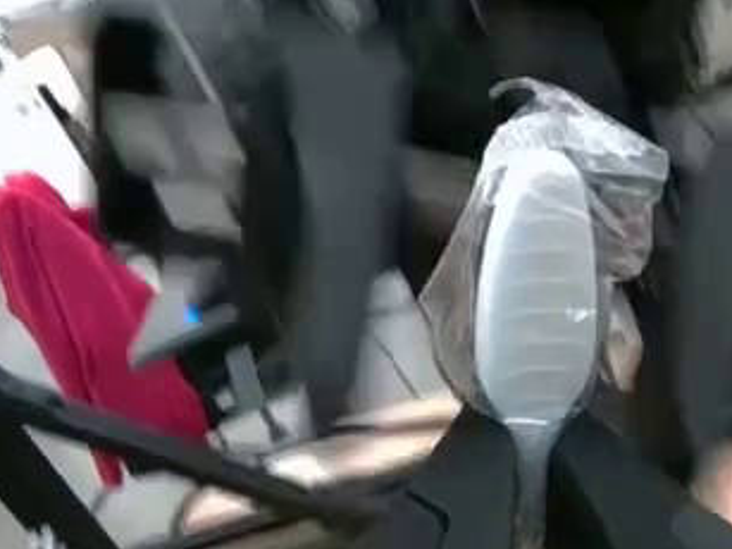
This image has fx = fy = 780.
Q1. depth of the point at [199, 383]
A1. Roughly 172 cm

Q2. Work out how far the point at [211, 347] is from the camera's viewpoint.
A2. Roughly 101 cm

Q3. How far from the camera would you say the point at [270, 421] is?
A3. Roughly 215 cm

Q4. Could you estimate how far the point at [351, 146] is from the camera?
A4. Roughly 13 cm

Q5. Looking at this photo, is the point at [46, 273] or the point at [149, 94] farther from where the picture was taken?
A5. The point at [46, 273]

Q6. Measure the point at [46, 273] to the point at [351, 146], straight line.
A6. Roughly 163 cm

